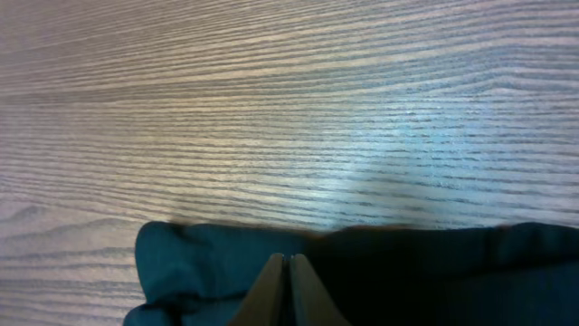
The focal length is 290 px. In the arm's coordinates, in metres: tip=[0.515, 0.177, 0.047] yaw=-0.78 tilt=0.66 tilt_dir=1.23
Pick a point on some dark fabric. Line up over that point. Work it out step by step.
Dark fabric: pixel (475, 276)
Going straight down, the gripper lands at: (317, 251)
Offset right in the picture ≈ 0.065 m
Offset up in the picture ≈ -0.007 m
Picture right, in the arm's axes = (cos(yaw), sin(yaw)) = (cos(-0.78), sin(-0.78)) = (0.711, -0.703)
Picture up, in the arm's axes = (-sin(yaw), cos(yaw)) = (0.703, 0.711)
Move = offset right * picture right + offset up * picture up = 0.065 * (0.711, -0.703) + (-0.007) * (0.703, 0.711) = (0.041, -0.051) m
New position = tip + move = (0.515, 0.177) + (0.041, -0.051) = (0.556, 0.126) m
Length of the move = sqrt(0.041^2 + (-0.051)^2) = 0.065 m
Lined up to begin with (within 0.02 m)? 0.065 >= 0.02, so no
